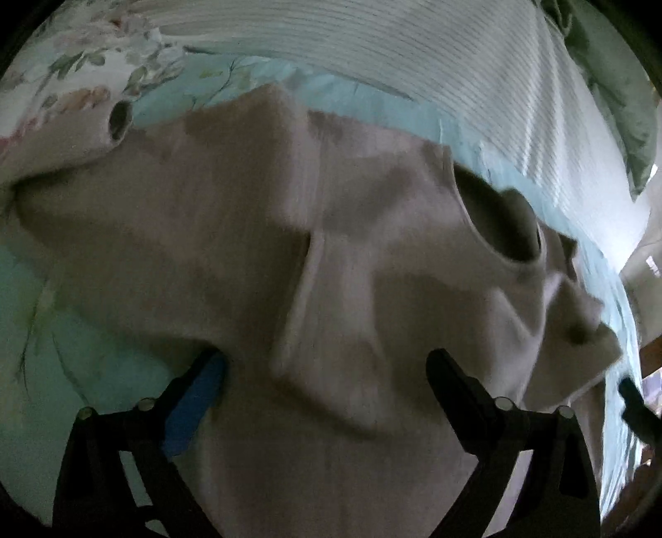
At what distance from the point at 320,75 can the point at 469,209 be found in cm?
22.8

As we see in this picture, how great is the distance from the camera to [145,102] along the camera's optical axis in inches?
6.48

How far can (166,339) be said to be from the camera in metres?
0.098

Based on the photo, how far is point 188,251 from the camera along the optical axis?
121 millimetres

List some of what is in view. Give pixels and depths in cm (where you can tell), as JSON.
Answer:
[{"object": "light blue floral sheet", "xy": [62, 352]}, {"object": "green pillow", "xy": [617, 95]}, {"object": "striped pillow", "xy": [414, 70], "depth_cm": 24.2}]

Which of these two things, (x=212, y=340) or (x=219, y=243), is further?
(x=219, y=243)

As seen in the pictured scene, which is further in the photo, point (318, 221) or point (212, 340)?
point (318, 221)

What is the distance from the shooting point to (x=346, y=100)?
9.15 inches

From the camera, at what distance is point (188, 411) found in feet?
0.226

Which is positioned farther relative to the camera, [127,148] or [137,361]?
[127,148]

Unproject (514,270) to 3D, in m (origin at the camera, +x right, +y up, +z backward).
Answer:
(0.162, 0.000, -0.184)

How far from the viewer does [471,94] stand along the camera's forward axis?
9.83 inches

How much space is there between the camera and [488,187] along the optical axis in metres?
0.219

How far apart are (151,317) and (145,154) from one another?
0.128 meters

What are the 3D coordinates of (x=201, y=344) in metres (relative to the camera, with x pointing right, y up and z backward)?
(-0.059, -0.034, -0.103)

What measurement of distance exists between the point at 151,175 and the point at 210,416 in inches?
6.02

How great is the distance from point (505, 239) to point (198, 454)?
292 millimetres

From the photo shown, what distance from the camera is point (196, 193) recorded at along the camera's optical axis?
0.450 ft
